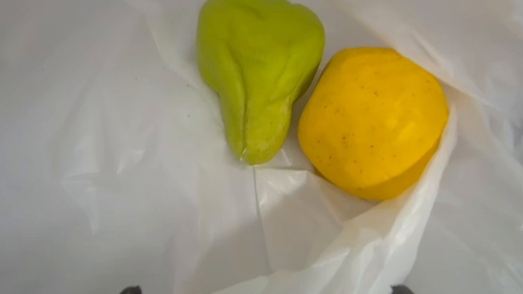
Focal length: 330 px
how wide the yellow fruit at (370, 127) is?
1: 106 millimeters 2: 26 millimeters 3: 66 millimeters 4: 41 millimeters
3
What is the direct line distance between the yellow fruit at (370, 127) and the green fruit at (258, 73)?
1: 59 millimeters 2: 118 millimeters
1
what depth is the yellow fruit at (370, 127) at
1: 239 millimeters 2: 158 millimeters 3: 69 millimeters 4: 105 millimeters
2
